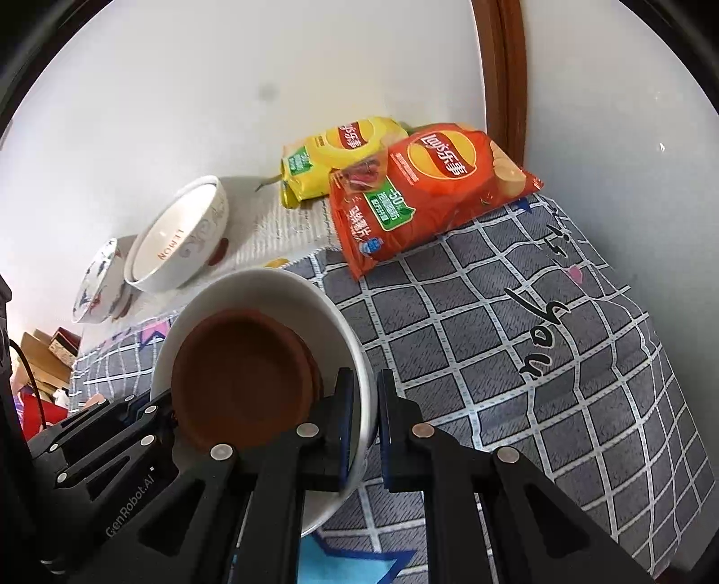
Between the spot at pixel x=340, y=155 and the spot at pixel x=485, y=411, the one more in the foreground is the spot at pixel x=485, y=411.
When the spot at pixel x=442, y=182 and the spot at pixel x=259, y=492 are compared by distance to the camera, the closer is the spot at pixel x=259, y=492.
The camera depth at the spot at pixel x=245, y=477 is 6.3 centimetres.
The spot at pixel x=183, y=270 sits 28.4 centimetres from the camera.
The camera depth at the spot at pixel x=215, y=120 is 29.4 centimetres.
The real-world distance between the spot at pixel x=442, y=182 and the spot at pixel x=259, y=492 is approximately 24.0 centimetres.
From the spot at pixel x=245, y=477 to the spot at pixel x=215, y=120 it is 43.6 centimetres.
